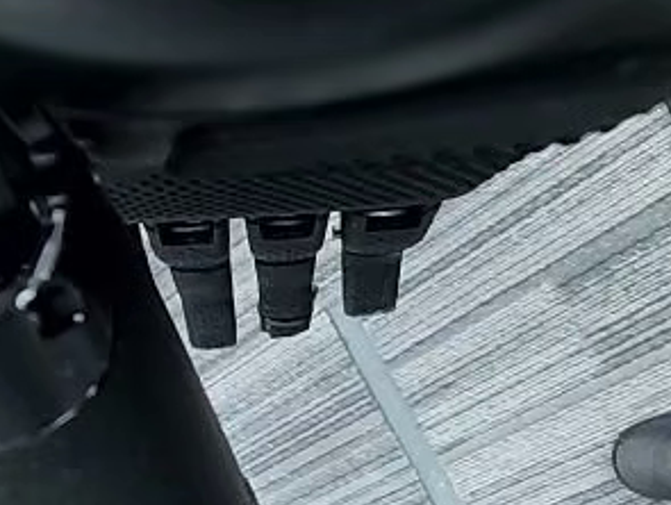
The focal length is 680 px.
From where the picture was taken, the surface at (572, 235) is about 622 mm away.
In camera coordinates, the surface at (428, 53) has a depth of 56 mm.
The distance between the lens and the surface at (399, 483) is 618 mm.
